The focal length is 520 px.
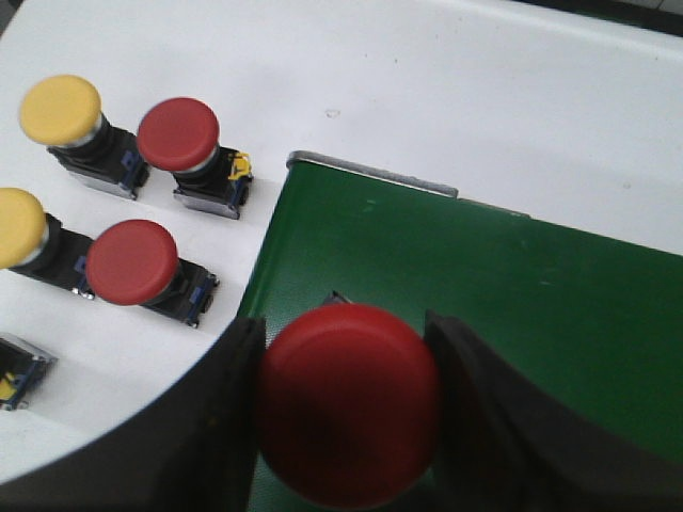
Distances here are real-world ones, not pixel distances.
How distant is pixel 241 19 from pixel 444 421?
1.049ft

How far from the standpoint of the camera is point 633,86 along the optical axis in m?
0.333

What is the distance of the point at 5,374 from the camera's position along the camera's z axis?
243 mm

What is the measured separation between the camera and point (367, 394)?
103 millimetres

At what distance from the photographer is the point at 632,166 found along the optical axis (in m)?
0.314

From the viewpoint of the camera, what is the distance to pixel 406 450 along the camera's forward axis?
0.102 metres

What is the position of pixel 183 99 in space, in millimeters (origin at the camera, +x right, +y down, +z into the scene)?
(-75, -62, 246)

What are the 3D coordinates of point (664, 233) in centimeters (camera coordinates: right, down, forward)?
(18.2, 0.0, 29.9)

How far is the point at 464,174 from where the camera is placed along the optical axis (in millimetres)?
313

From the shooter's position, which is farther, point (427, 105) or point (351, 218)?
point (427, 105)

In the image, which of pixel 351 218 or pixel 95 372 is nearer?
pixel 351 218

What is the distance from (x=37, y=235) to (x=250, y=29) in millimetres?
198

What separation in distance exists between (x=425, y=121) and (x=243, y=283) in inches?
5.85

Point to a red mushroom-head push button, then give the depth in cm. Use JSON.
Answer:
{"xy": [348, 419], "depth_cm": 10.2}

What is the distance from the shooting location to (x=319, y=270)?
0.225 metres

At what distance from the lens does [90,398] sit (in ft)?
0.892

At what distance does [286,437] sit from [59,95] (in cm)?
21.7

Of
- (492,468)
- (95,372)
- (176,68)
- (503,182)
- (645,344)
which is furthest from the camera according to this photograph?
(176,68)
